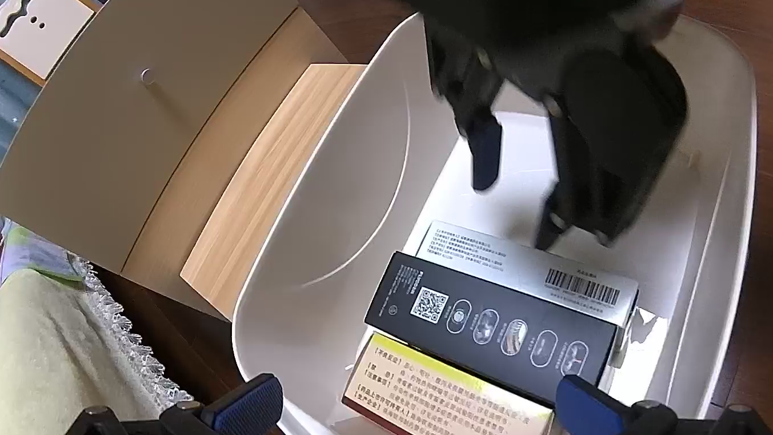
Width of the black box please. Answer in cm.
4.4 centimetres
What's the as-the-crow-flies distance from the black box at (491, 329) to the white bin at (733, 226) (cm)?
12.6 centimetres
